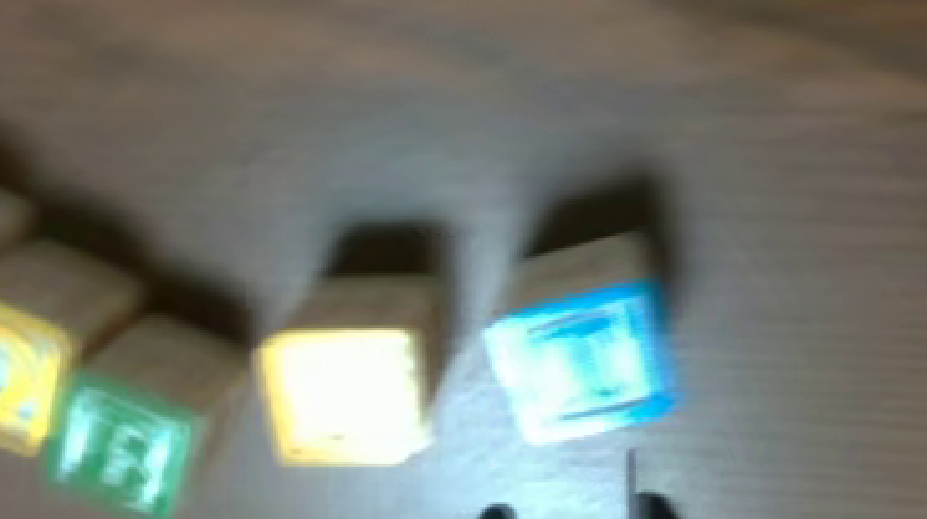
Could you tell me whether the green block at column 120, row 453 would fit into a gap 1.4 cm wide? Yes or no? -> no
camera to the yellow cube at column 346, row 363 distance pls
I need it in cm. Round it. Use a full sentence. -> Along the camera's viewing axis, the yellow cube at column 346, row 363 is 16 cm out.
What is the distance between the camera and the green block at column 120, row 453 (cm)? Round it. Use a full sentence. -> The green block at column 120, row 453 lies at roughly 17 cm from the camera.
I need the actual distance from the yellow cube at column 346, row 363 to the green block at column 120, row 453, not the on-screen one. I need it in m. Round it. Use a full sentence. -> The estimated distance from the green block at column 120, row 453 to the yellow cube at column 346, row 363 is 0.06 m.
